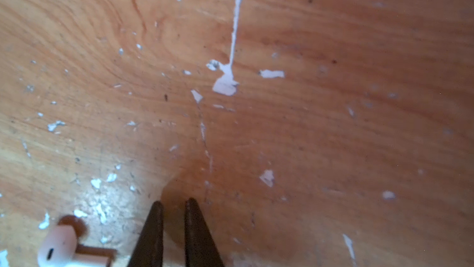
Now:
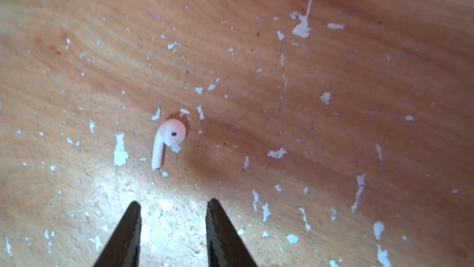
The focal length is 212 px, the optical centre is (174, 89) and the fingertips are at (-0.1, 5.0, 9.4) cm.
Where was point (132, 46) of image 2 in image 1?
[2, 132]
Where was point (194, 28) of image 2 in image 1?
[81, 98]
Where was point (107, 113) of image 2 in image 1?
out of view
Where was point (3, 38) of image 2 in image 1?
out of view
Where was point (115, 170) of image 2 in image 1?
out of view
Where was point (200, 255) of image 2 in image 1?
out of view
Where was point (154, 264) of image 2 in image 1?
out of view
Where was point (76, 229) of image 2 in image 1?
out of view
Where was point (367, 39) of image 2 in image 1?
[318, 88]
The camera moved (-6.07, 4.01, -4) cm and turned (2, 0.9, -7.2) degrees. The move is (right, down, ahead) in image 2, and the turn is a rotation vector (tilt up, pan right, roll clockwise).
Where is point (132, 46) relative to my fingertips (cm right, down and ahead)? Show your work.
Match in image 1: (2, 132)
Lens distortion: small
Without the rotation = (2, 132) rotated by (-2, -0.9, 7.2) degrees = (-9, 118)
Disparity in x = -9 - 132 = -141 px
Pixels from centre = -9 - 174 = -183 px
Depth = (focal length × move right - pixels from centre × move ahead) / disparity = (212 × (-6.07) - (-183) × (-4)) / (-141) = (-1286.84 - 732) / (-141) = -2018.84 / (-141) = 14.3 cm
Right of the camera ≈ -2.9 cm
Down from the camera ≈ -2.7 cm
From the fingertips = (right, down, depth) - fingertips = (-2.9, -2.7, 14.3) - (-0.1, 5.0, 9.4) = (-2.8, -7.7, 4.9) cm
Between the fingers? no
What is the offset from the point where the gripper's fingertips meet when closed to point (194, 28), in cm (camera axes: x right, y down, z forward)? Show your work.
Match in image 1: (81, 98)
Lens distortion: small
Without the rotation = (81, 98) rotated by (-2, -0.9, 7.2) degrees = (76, 93)
Disparity in x = 76 - 194 = -118 px
Pixels from centre = 76 - 174 = -98 px
Depth = (focal length × move right - pixels from centre × move ahead) / disparity = (212 × (-6.07) - (-98) × (-4)) / (-118) = (-1286.84 - 392) / (-118) = -1678.84 / (-118) = 14.2 cm
Right of the camera ≈ 1.4 cm
Down from the camera ≈ -3.9 cm
From the fingertips = (right, down, depth) - fingertips = (1.4, -3.9, 14.2) - (-0.1, 5.0, 9.4) = (1.5, -8.9, 4.8) cm
Between the fingers? no
